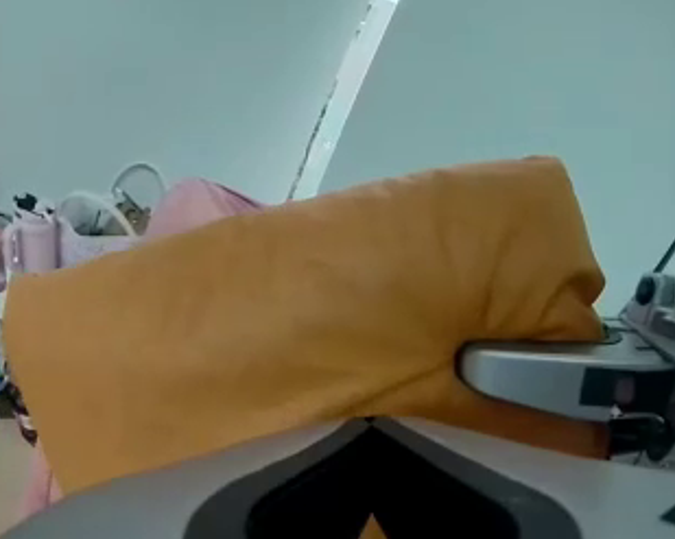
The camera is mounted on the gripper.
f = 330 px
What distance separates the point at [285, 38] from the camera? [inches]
24.9 in

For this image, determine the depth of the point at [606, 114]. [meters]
0.707 m

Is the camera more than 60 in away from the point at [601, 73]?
Nope

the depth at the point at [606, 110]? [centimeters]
70.0 cm

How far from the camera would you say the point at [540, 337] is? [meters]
0.148 m

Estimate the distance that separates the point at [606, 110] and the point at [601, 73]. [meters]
0.107 m

